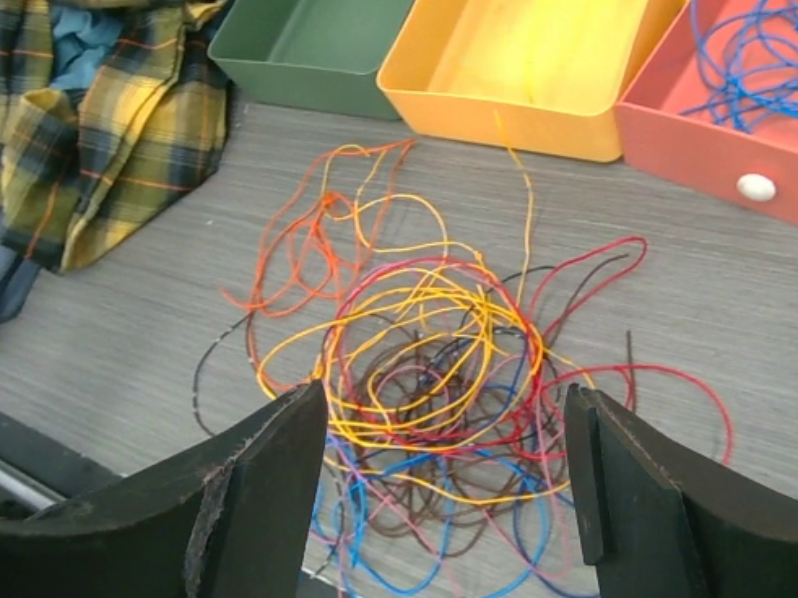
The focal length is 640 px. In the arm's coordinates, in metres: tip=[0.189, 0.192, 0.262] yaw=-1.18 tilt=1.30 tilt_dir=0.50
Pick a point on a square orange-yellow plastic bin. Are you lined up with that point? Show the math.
Square orange-yellow plastic bin: pixel (525, 36)
Going straight down, the gripper lands at: (601, 525)
Offset right in the picture ≈ -0.026 m
Offset up in the picture ≈ 0.369 m
Picture right, in the arm's axes = (cos(yaw), sin(yaw)) = (cos(-1.18), sin(-1.18)) = (0.381, -0.925)
Picture up, in the arm's axes = (-sin(yaw), cos(yaw)) = (0.925, 0.381)
Move = offset right * picture right + offset up * picture up = -0.026 * (0.381, -0.925) + 0.369 * (0.925, 0.381) = (0.331, 0.165) m
New position = tip + move = (0.189, 0.192) + (0.331, 0.165) = (0.520, 0.357) m
Distance to move = sqrt(0.331^2 + 0.165^2) = 0.370 m
Lined up (within 0.02 m)? 0.370 >= 0.02, so no
